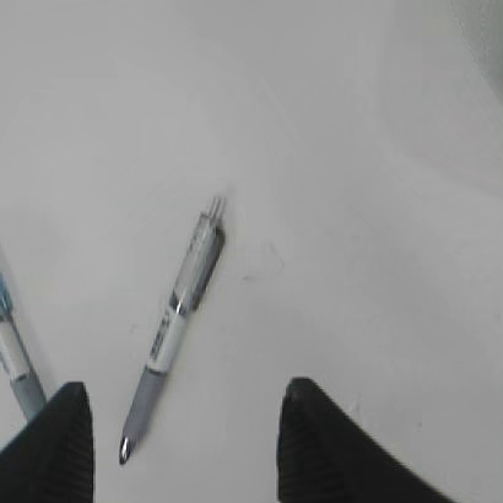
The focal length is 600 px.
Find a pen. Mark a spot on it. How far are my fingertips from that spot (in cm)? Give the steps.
Where the fingertips would meet: pixel (182, 397), depth ≈ 12.1 cm
Pen: pixel (206, 242), depth ≈ 28.8 cm
Ahead = object depth - fingertip depth = 28.8 - 12.1 = 16.7 cm
Right of the fingertips ≈ 1.0 cm
Down from the fingertips ≈ -3.9 cm
Total distance = √(ahead² + right² + down²) = √(16.7² + 1.0² + (-3.9)²) = 17.2 cm
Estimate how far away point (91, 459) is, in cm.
11.5
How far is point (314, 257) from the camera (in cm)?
28.8
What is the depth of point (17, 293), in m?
0.319
